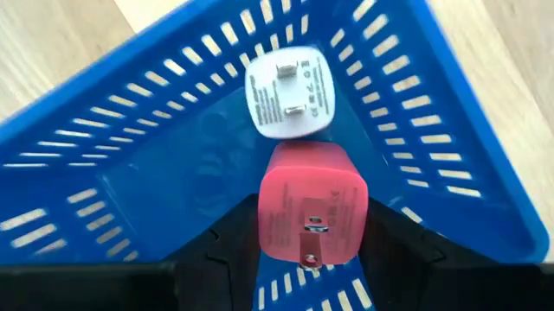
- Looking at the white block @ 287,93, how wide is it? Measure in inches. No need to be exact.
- Around 1 inch across.
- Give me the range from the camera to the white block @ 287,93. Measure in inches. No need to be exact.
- That's 4 inches.
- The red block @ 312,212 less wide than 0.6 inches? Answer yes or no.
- No.
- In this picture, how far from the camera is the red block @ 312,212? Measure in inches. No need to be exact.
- Depth: 3 inches.
